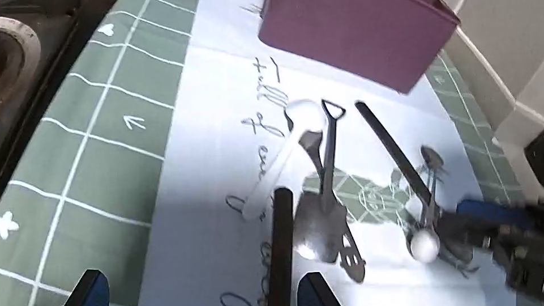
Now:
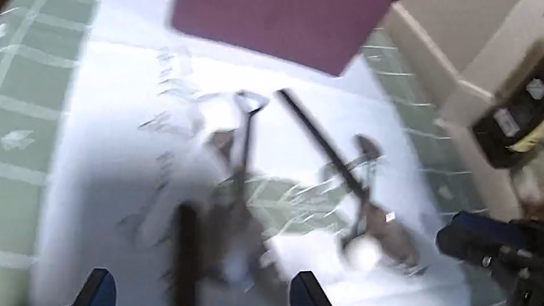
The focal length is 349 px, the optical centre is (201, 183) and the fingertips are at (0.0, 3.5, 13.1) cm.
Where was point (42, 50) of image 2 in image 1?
[148, 50]
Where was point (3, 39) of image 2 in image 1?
[113, 37]
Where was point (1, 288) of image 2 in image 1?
[118, 246]
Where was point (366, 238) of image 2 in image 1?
[428, 234]
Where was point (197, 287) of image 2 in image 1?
[291, 257]
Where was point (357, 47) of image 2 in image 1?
[424, 68]
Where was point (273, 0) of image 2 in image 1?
[351, 21]
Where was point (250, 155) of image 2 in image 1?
[335, 154]
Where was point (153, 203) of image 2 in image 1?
[254, 185]
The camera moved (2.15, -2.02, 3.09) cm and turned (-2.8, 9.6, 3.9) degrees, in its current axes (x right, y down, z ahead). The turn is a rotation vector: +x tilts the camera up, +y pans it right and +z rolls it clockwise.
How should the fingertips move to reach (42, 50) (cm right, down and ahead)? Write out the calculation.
In image 1: (148, 50)
Lens distortion: too large to triangulate
Depth by eye ≈ 21.8 cm
Right of the camera ≈ -11.4 cm
Down from the camera ≈ -9.5 cm
Offset = (right, down, depth) − fingertips = (-11.4, -9.5, 21.8) − (0.0, 3.5, 13.1) = (-11.4, -13.0, 8.7) cm
Between the fingers? no
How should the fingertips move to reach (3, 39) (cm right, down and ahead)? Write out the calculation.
In image 1: (113, 37)
Lens distortion: too large to triangulate
Depth by eye ≈ 20.7 cm
Right of the camera ≈ -14.4 cm
Down from the camera ≈ -10.4 cm
Offset = (right, down, depth) − fingertips = (-14.4, -10.4, 20.7) − (0.0, 3.5, 13.1) = (-14.4, -13.9, 7.6) cm
Between the fingers? no
